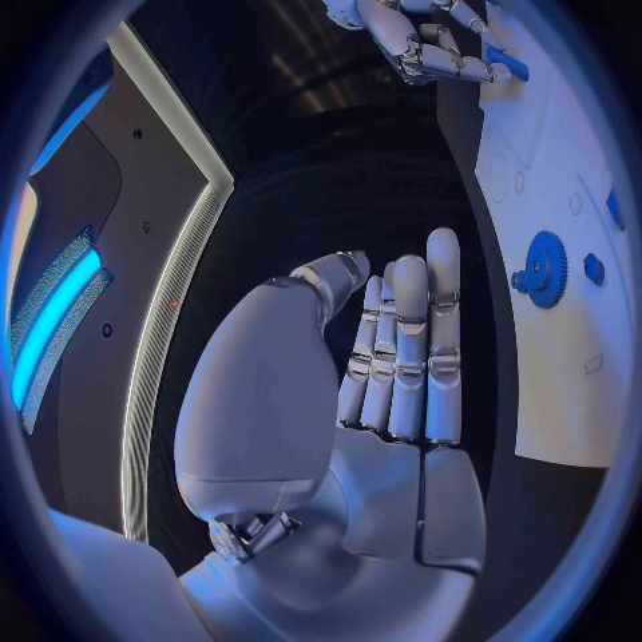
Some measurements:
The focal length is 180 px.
Say the depth of the spot at column 174, row 220. Use cm. A rough figure will do. Answer in JSON. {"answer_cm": 117}
What's the distance from my viewpoint to the spot at column 427, row 226? Use cm. A rough figure will do. Answer in JSON. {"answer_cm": 65}
I'd like the distance from the camera to the spot at column 217, row 155. Use cm. A rough figure will do. Answer in JSON. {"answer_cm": 138}
Guess how far the spot at column 198, row 273 is from the lens. Use cm. A rough figure will do. Answer in JSON. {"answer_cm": 123}
Need depth of the spot at column 323, row 170 from the camera. Use cm. A rough figure will do. Answer in JSON. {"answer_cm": 100}
From the camera's viewpoint, is the spot at column 252, row 282 closer in than the spot at column 241, row 175? Answer in JSON. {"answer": true}
